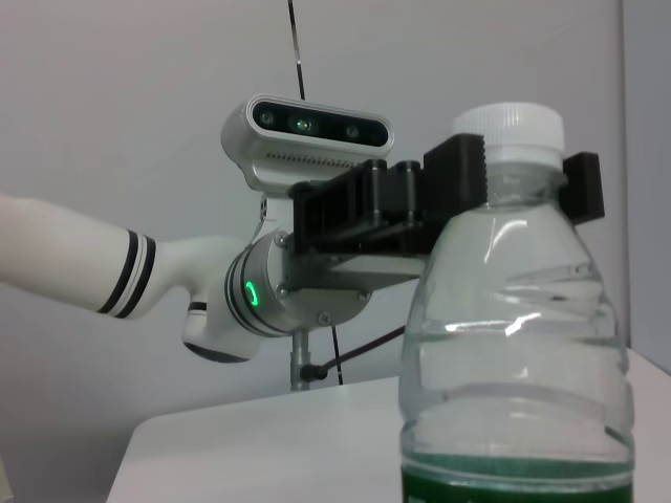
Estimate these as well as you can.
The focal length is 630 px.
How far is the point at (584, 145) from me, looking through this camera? The point at (584, 145) sits about 28.7 inches away.
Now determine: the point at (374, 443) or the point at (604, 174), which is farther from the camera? The point at (604, 174) is more distant.
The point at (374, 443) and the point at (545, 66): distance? The distance is about 17.6 inches.
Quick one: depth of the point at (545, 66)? The depth is 27.8 inches.
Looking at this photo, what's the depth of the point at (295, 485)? 23.1 inches, roughly.
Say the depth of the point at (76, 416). The point at (76, 416) sits about 29.4 inches away.
